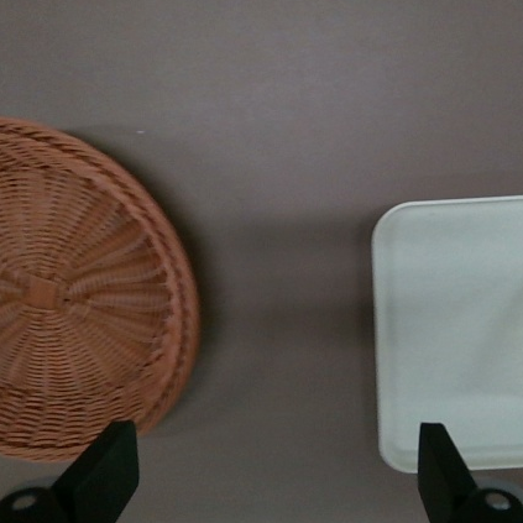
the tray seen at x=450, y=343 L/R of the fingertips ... Right
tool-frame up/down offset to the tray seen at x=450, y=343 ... Down by 57 mm
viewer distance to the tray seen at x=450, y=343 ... 442 mm
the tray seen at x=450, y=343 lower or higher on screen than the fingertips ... Higher
